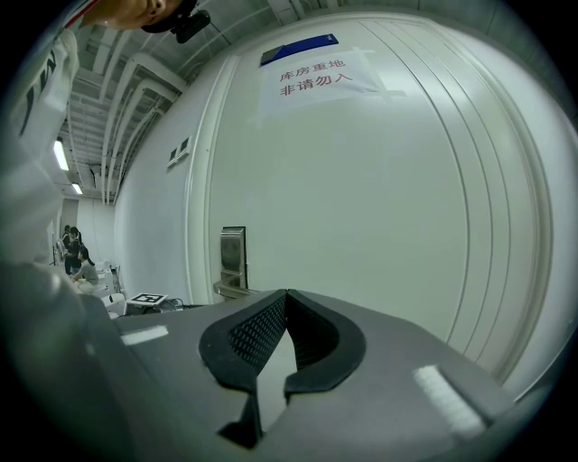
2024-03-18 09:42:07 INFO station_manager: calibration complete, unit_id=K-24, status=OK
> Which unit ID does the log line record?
The log line records the unit ID K-24.
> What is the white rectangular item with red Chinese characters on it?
A paper sign
> Let me know the depth of the spot at pixel (242, 219). [centimetres] Leave out the unit.
29.1
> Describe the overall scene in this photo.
A wide fisheye view shows a black gripper over a grey surface, facing a big pale door with a notice in red writing. To the left, a white wall runs back into an indoor space with exposed pipes and ceiling lights. A few people can be seen in the distance, and part of another person appears close to the camera at the upper left.
> Check whether the distance from the camera to the door near (378, 226) exceeds 10 cm.
Yes
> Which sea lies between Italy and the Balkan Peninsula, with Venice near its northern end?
It is the Adriatic Sea.
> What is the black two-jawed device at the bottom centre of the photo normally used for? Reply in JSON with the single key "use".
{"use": "gripping and picking up objects"}
> From where the camera is, is the spot at pixel (293, 145) the more distant one compared to the spot at pixel (386, 291)?
Yes
